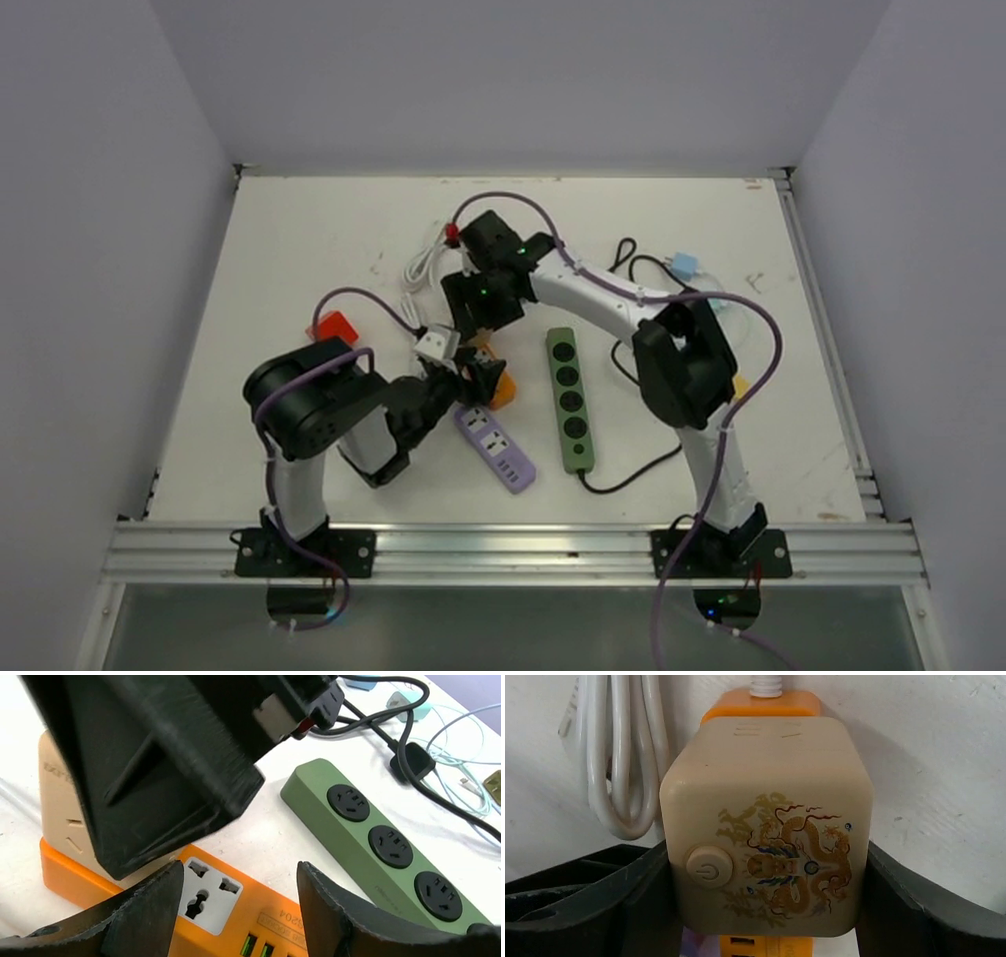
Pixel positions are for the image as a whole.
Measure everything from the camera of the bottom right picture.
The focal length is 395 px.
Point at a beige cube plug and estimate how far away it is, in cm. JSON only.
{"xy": [764, 809], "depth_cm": 10.4}
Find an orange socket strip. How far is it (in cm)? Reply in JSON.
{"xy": [758, 706], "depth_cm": 15.6}
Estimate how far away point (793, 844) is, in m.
0.11
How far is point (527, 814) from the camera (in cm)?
25.4
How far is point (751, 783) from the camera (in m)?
0.10
